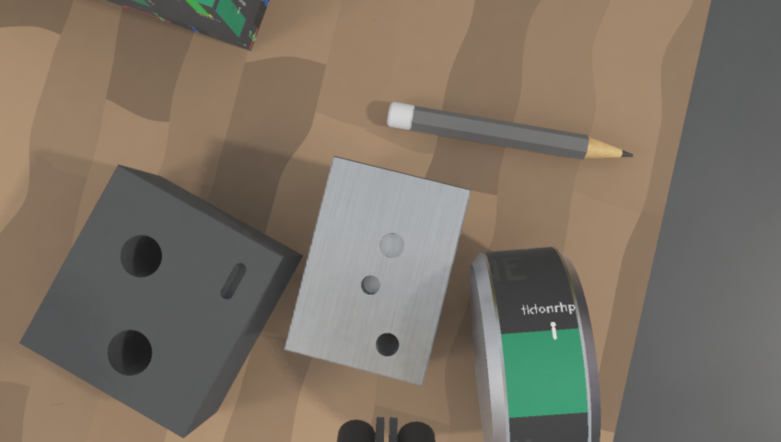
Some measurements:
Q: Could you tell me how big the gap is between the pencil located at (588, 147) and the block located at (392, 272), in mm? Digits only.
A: 23
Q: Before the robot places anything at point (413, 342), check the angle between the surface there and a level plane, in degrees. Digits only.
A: 0
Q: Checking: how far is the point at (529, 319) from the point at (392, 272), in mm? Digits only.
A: 54
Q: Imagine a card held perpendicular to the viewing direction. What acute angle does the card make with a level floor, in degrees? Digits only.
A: 4
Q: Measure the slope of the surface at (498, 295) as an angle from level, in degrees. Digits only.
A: 40
